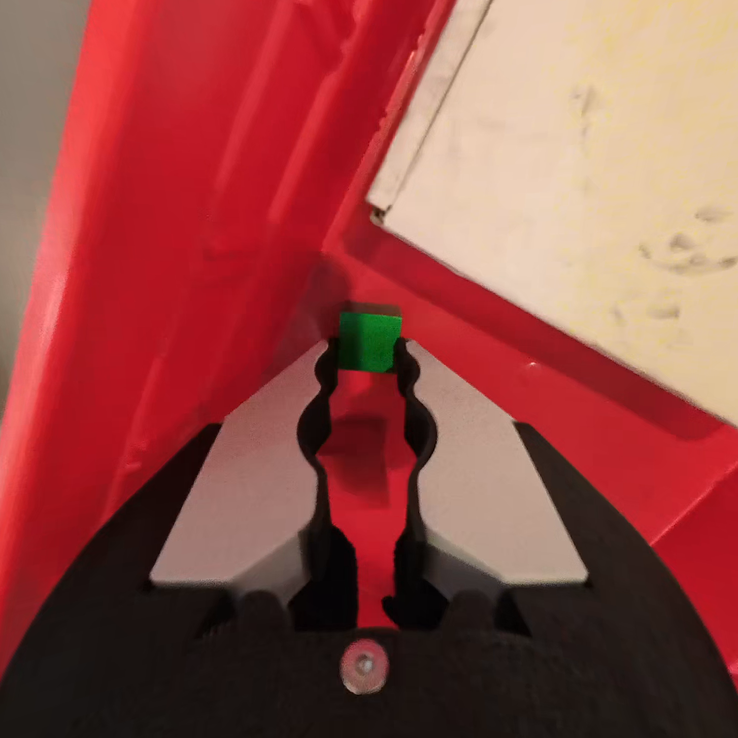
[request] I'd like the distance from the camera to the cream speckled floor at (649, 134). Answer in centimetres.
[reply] Approx. 8.3 centimetres
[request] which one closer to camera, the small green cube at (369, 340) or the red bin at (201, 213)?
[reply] The red bin
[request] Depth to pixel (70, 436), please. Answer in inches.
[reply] Approx. 2.7 inches
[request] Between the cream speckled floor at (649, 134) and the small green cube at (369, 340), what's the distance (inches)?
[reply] Approx. 3.4 inches
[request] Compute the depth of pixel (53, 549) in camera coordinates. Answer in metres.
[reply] Approx. 0.080 metres
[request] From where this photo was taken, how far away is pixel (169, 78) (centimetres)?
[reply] Approx. 5.1 centimetres
